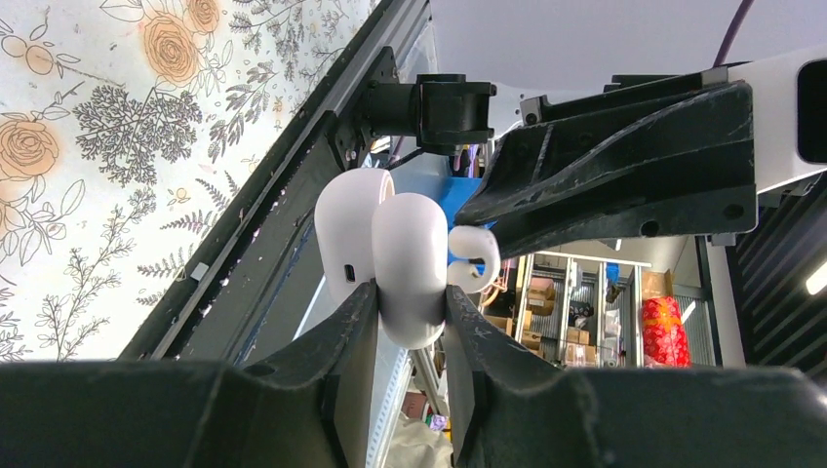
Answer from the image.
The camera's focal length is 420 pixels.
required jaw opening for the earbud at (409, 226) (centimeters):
2.2
